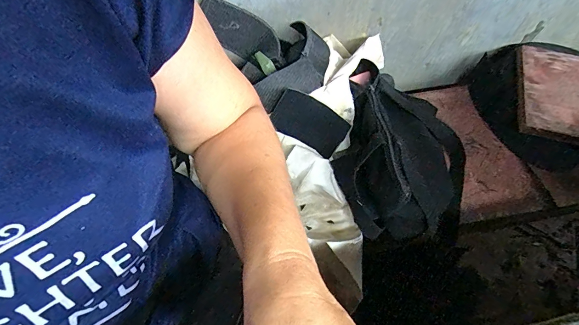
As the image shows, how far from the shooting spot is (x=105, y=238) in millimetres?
210

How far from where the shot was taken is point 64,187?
183 millimetres

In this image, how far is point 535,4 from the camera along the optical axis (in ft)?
1.96

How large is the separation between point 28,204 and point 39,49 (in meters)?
0.08

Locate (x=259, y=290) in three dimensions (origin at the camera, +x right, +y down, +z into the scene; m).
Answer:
(-0.015, 0.066, 0.171)

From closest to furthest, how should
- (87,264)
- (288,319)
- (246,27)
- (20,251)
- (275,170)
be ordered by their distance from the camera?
1. (288,319)
2. (20,251)
3. (87,264)
4. (275,170)
5. (246,27)

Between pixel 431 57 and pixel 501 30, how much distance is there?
0.419 feet

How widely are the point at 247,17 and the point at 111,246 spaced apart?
1.355 ft

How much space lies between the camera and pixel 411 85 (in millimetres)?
700

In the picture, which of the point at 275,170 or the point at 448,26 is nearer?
the point at 275,170

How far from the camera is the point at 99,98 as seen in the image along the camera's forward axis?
0.18 metres

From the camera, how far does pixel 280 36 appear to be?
560mm

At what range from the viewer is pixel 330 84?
1.701ft

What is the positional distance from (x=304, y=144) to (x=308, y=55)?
13.6 cm

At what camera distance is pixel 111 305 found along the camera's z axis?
270 millimetres

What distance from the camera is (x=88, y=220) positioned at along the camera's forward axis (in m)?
0.20

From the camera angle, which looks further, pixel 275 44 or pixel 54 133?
pixel 275 44

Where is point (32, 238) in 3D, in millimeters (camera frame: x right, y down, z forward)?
(-140, 41, 182)

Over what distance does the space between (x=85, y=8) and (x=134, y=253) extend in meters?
0.15

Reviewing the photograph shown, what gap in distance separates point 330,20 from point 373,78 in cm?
12.2

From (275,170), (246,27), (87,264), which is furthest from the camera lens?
(246,27)

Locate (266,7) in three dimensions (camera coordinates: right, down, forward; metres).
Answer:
(-0.036, -0.242, 0.520)

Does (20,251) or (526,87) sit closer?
(20,251)
